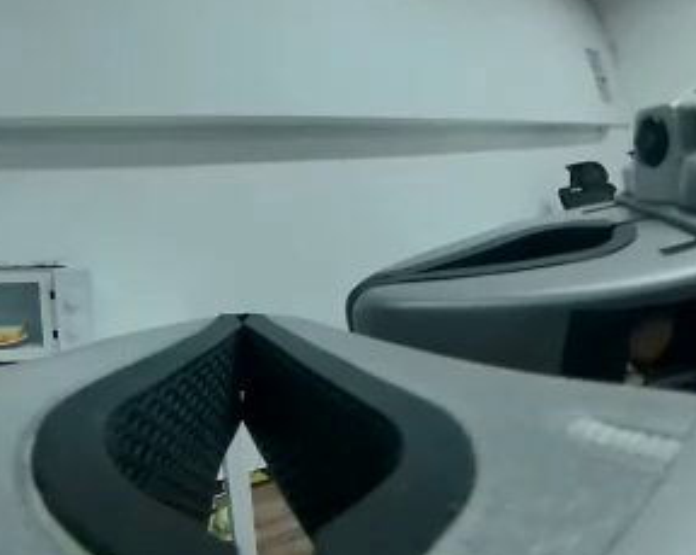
Work out whether point column 424, row 56 or point column 356, row 80 is the more distant one.
Probably point column 424, row 56.
I need to know: is point column 167, row 305 over 2 metres from the camera?
No.
Estimate the true distance between point column 206, row 232 and point column 424, row 56. Report lengths in m.
That's roughly 1.43 metres.
Is point column 308, row 182 in front of point column 206, row 232, as seen from the camera?
No.
